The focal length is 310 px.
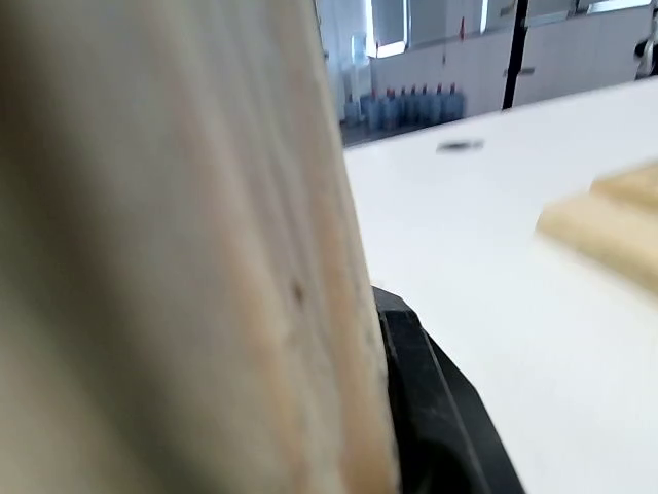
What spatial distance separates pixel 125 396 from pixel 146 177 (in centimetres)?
2.7

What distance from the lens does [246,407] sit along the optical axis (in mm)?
42

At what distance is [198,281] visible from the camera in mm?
38

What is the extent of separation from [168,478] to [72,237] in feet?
0.108

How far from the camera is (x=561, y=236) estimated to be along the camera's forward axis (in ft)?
0.667

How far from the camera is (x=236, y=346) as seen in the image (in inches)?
1.59

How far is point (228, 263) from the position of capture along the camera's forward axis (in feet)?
0.126

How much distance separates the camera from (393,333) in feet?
0.214

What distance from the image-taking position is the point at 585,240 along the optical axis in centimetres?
18.6

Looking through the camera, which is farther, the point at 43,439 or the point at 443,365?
the point at 443,365

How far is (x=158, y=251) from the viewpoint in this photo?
0.036 metres

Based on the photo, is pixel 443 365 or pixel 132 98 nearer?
pixel 132 98

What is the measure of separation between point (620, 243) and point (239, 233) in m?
0.214

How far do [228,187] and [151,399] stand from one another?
2.8 centimetres

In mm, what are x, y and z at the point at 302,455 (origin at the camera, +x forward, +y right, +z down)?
(46, -4, 27)

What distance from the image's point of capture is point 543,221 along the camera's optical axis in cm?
21.4

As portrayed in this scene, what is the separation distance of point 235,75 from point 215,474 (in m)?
0.051

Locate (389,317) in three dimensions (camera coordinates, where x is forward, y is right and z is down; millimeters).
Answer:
(71, 14, 11)

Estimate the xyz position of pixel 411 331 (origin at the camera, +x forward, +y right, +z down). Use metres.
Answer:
(0.070, 0.019, 0.014)
